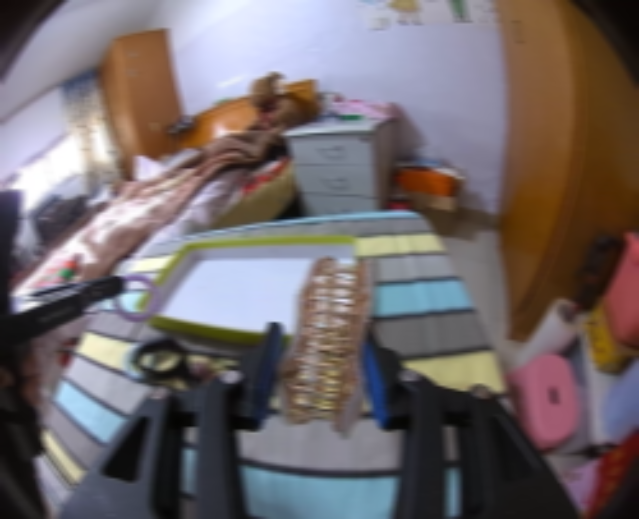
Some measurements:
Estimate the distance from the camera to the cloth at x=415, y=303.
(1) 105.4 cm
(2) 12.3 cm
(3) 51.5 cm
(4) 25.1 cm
4

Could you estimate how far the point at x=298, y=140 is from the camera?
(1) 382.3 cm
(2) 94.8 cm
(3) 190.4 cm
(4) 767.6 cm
2

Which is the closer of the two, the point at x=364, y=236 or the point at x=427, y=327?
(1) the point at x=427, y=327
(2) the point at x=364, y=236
1

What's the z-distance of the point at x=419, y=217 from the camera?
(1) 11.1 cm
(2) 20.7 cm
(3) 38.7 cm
3

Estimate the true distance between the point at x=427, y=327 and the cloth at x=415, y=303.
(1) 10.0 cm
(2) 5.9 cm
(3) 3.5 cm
3

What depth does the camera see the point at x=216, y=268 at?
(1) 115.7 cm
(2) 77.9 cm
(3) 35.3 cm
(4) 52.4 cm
3

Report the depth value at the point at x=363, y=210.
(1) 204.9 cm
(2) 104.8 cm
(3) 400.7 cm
2

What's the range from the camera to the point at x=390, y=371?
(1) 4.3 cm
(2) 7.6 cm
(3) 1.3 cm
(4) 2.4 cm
2

